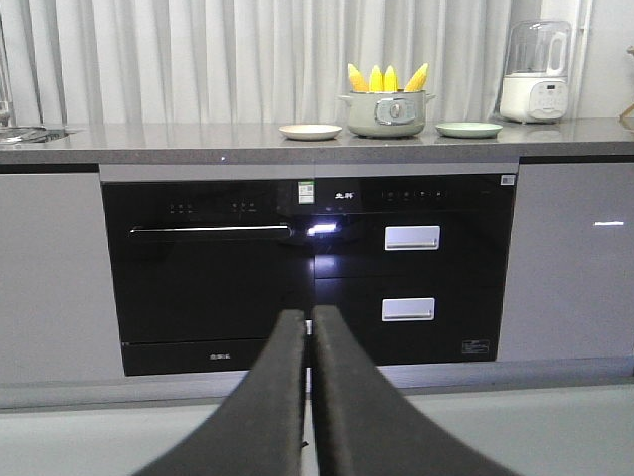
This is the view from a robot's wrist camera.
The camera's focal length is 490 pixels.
what is distance between the white blender located at <536, 72> and the grey-green pot located at <385, 112>
Looks like 2.5 feet.
How far is the green plate located at <468, 129> from the cream plate located at <310, 132>?
It's about 1.7 feet.
the camera and the grey-green pot located at <385, 112> more than 3 feet apart? Return a boolean.
true
Is it the case that the green plate located at <468, 129> lies farther from the camera than the white blender located at <536, 72>? Return a boolean.
false
How far back from the lens is the cream plate located at <310, 132>?
The cream plate located at <310, 132> sits about 5.2 feet away.
How much distance lies between the surface at <438, 32> and the surface at <402, 429>, point to point?
They're about 6.6 feet apart.
Can you estimate how far the surface at <125, 194> is from the surface at <578, 355>?
approx 4.9 feet
